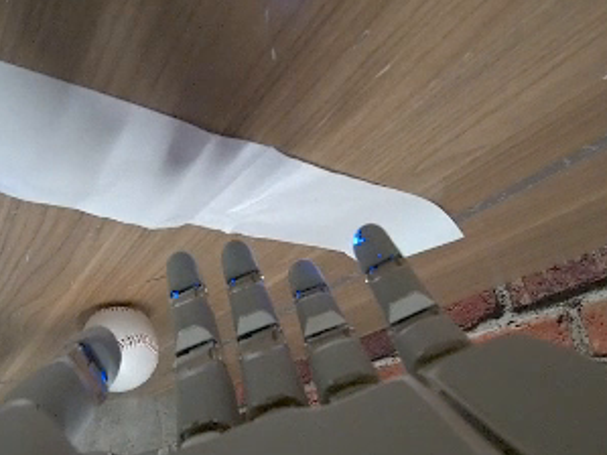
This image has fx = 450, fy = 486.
<question>Is point (110, 295) or is point (585, 108) the farther one from the camera?</question>
<answer>point (110, 295)</answer>
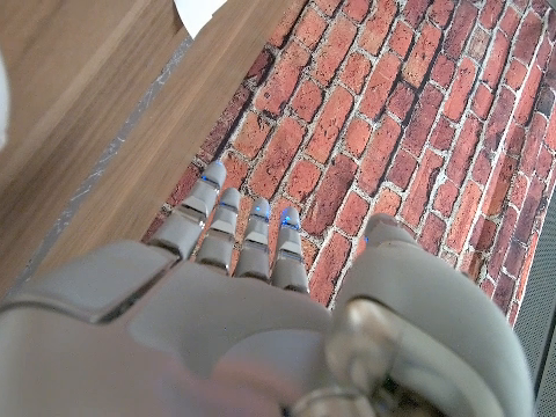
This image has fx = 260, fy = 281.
<question>Is point (169, 152) or is point (154, 114) the farther one from the camera?</question>
<answer>point (169, 152)</answer>
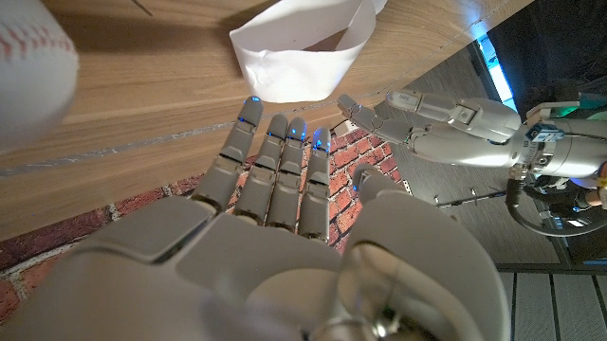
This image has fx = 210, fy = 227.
<question>Is point (214, 139) or is point (505, 224) the farther one from the camera?</question>
<answer>point (505, 224)</answer>
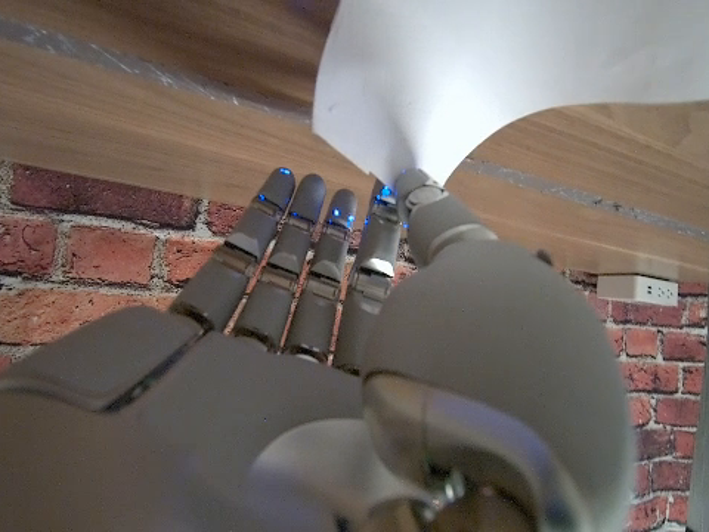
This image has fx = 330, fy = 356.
<question>Is point (672, 142) or is point (566, 253) the farther one from the camera?</question>
<answer>point (566, 253)</answer>
